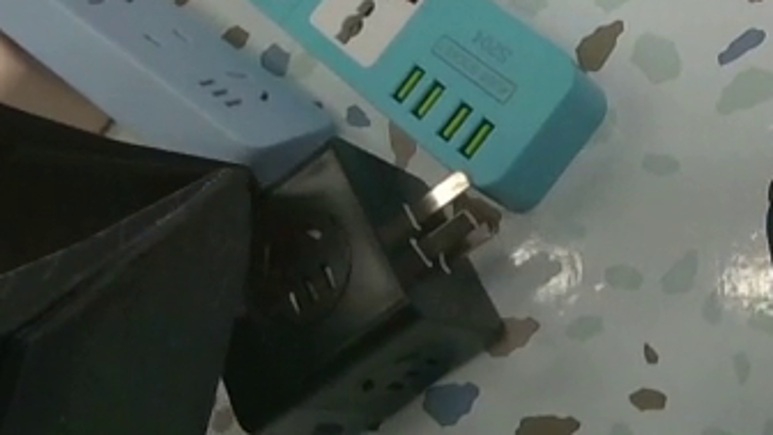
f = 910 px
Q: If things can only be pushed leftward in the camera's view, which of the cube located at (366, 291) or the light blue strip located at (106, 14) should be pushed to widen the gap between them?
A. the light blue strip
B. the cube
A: A
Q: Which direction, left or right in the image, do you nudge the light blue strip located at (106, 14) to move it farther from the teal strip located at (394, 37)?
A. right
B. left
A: B
